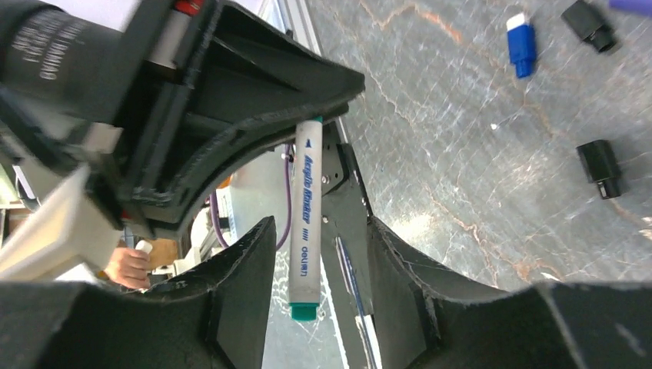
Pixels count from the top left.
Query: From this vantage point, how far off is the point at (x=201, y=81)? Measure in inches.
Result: 5.5 in.
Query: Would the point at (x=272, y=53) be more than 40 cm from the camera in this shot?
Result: No.
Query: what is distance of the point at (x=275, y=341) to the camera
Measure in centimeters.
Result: 59.4 cm.
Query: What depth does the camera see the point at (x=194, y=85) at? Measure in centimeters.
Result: 12.9 cm.
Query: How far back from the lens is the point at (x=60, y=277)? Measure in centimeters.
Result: 10.2 cm.
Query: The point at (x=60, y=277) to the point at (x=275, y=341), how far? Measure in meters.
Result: 0.553 m.
